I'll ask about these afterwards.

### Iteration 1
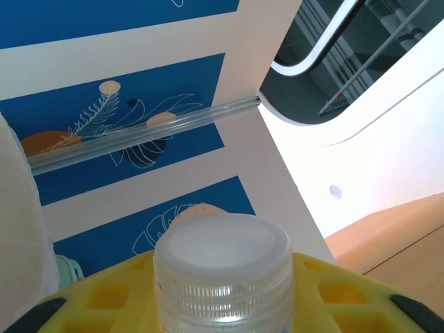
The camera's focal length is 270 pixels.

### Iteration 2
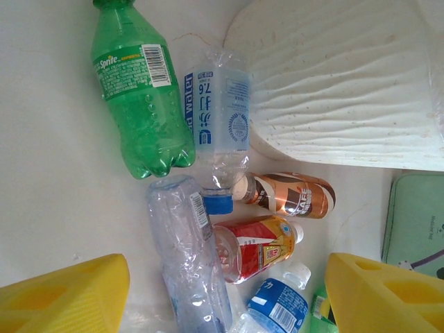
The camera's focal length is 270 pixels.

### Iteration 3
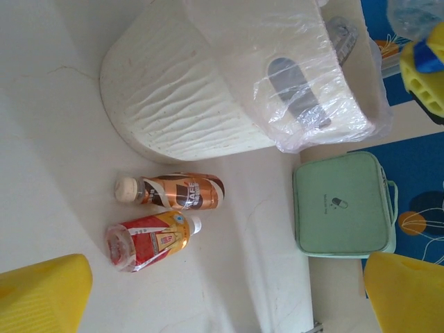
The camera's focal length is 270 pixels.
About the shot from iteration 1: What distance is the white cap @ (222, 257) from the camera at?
66 mm
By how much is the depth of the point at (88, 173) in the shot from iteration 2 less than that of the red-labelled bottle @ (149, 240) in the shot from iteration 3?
94 mm
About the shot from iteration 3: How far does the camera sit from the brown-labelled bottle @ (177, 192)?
384 mm
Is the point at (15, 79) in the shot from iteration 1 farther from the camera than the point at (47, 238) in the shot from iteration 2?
Yep
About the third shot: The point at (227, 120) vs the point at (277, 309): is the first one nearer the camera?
Yep
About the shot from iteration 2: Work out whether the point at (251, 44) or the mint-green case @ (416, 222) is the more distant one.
The mint-green case @ (416, 222)
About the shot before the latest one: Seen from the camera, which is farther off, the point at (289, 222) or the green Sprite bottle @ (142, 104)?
The point at (289, 222)
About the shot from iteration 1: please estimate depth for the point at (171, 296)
60 mm
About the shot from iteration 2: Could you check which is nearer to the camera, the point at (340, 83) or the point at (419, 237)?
The point at (340, 83)
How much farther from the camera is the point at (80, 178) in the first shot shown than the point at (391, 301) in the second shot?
752 mm
